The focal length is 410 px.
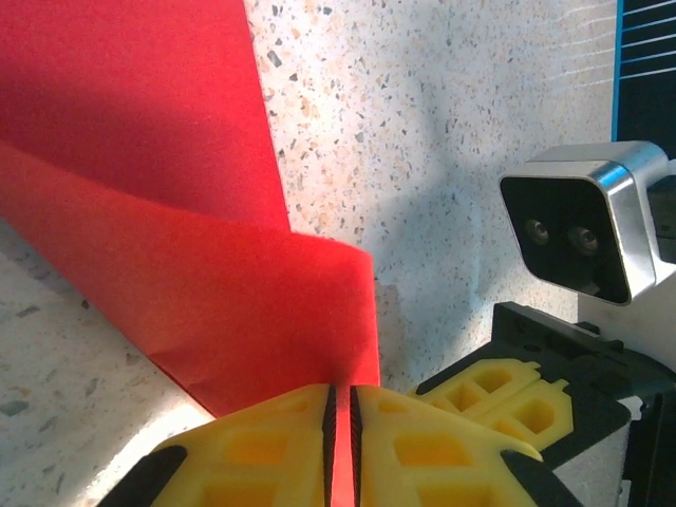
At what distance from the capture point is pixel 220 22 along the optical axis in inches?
3.78

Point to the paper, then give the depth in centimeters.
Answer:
(211, 243), 7.9 centimeters

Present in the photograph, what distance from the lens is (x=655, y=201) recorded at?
101mm

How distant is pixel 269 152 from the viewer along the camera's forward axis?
111mm

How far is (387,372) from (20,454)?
0.118m

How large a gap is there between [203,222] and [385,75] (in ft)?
0.321

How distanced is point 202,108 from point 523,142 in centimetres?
22.2

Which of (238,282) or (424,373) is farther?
(424,373)

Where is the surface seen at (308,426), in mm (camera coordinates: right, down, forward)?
(-5, 30, 70)

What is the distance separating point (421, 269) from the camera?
0.177 metres

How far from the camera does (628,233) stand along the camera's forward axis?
0.107 metres

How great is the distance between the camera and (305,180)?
12.3 cm

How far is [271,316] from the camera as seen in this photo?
0.272ft

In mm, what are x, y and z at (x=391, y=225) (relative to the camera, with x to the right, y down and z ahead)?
(20, -10, 157)

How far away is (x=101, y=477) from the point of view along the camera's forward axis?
8.6cm

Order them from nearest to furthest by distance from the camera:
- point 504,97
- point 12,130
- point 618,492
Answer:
1. point 12,130
2. point 618,492
3. point 504,97

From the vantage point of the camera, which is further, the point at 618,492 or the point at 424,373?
the point at 424,373

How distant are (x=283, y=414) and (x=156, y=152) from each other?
0.060m
